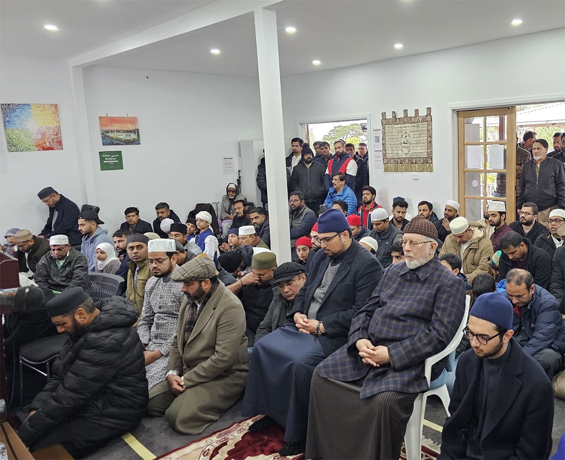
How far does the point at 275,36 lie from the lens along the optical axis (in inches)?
178

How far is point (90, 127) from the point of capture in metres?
7.44

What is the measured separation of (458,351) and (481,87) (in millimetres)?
4738

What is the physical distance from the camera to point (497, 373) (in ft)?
7.10

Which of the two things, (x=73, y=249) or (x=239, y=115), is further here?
(x=239, y=115)

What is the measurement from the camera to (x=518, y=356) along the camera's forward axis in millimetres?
2143

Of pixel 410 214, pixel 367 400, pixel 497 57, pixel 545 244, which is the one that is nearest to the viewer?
pixel 367 400

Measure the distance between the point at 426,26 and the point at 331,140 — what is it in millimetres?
5794

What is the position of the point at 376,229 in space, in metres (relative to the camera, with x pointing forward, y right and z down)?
(5.29, 0.99, -0.01)

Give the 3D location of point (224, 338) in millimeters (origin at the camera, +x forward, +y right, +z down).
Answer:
(3168, -370, 693)

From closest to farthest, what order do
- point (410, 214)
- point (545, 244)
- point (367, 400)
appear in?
point (367, 400) → point (545, 244) → point (410, 214)

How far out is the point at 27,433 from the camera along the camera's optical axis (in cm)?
271

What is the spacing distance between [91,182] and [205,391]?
519 cm

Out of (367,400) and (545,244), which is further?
(545,244)

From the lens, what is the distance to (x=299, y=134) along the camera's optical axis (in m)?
9.48

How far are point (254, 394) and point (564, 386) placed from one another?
196cm

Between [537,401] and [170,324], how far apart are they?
2.44 m

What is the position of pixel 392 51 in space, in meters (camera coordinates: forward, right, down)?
(7.15, 1.57, -2.56)

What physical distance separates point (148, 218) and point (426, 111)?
15.4 feet

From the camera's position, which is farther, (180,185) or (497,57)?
(180,185)

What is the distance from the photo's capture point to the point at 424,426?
294cm

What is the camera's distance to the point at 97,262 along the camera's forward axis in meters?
5.05

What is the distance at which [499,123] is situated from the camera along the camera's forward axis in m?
6.96
